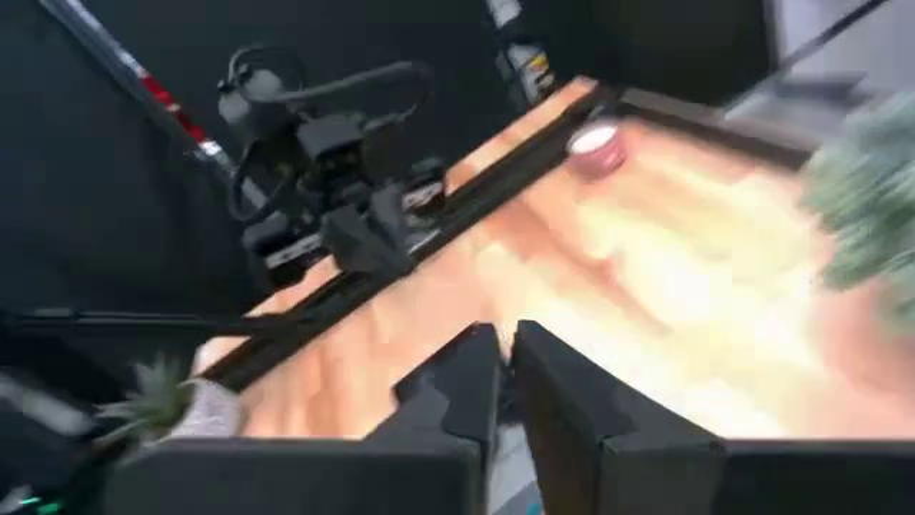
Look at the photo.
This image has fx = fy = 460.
(1) Should the hand be moved left or right to match up with the plant at pixel (x=867, y=200)?
Solution: Right
(2) Distance from the jaw tips to the plant at pixel (x=867, y=200) along the approach axis?
Solution: 0.132 m
(3) wrist cam: the plant at pixel (x=867, y=200) above or below the jaws' center line, how far
Solution: Up 0.003 m
